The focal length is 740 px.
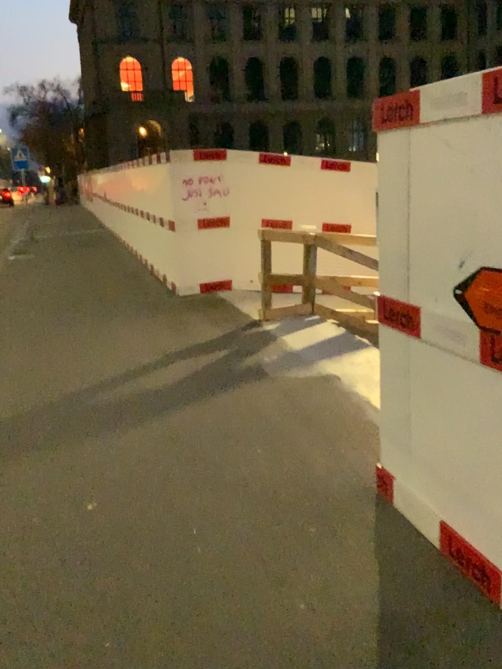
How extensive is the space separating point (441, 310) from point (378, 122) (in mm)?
944

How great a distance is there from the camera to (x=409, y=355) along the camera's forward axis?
361cm

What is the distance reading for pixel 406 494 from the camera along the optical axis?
3703mm

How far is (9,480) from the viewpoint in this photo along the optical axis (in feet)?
15.2

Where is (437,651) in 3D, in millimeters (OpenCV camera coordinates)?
(681, 1154, 2728)

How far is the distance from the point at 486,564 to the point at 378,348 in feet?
3.96

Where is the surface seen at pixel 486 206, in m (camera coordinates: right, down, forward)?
(0.90, -0.49, 2.80)

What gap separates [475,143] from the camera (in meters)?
2.81

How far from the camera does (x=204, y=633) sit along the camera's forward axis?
9.71ft

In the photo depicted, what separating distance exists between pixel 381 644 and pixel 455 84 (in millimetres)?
2176

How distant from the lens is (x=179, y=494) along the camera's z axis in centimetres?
422

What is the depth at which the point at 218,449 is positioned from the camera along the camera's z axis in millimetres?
4790

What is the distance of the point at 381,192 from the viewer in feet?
11.7

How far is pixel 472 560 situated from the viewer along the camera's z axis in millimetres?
3179

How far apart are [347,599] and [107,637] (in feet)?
3.21

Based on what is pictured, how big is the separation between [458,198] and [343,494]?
183cm

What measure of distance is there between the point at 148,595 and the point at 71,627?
34 cm

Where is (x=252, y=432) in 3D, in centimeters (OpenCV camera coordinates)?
(2, 65, 501)
